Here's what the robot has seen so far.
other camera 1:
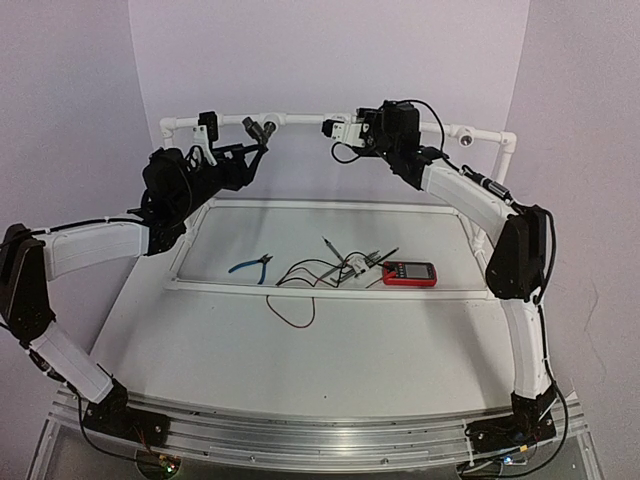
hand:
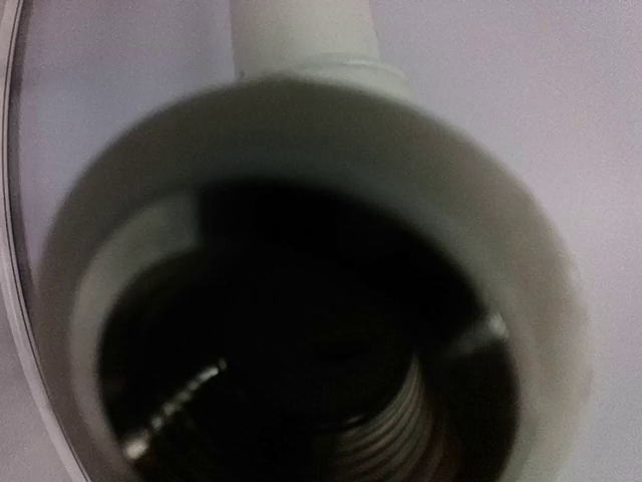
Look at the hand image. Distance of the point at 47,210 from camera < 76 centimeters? Yes.
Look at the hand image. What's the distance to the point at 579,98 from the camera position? 26.0 centimeters.
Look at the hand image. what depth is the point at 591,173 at 26.8 centimeters.
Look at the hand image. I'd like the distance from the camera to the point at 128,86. 29.2 centimeters.
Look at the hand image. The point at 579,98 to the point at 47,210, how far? 59.2 centimeters.
